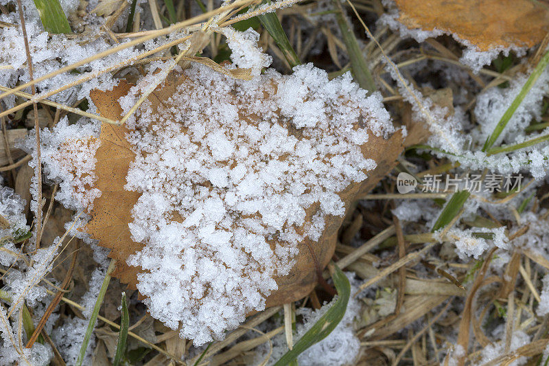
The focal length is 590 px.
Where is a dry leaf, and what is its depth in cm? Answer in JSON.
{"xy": [123, 200], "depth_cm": 9.7}
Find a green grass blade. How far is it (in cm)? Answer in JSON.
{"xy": [451, 209], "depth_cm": 11.4}
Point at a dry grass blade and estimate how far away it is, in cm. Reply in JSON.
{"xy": [395, 266], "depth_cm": 11.7}
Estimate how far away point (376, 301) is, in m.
0.120
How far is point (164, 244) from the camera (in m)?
0.098
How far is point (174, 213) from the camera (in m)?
0.098
